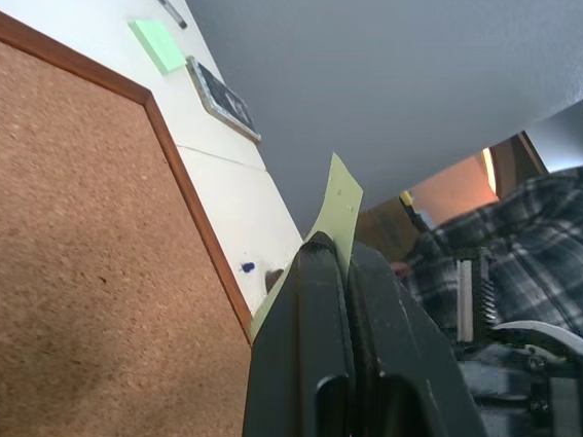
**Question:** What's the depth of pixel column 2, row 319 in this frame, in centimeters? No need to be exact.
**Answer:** about 13 centimeters

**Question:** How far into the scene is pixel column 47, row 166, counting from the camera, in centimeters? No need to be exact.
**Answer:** about 18 centimeters

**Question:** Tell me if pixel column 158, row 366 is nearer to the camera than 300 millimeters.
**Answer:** yes

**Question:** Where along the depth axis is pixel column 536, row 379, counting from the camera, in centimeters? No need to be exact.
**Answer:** about 15 centimeters

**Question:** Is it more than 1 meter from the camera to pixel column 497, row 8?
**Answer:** no

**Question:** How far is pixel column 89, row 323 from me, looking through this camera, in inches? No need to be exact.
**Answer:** about 6 inches

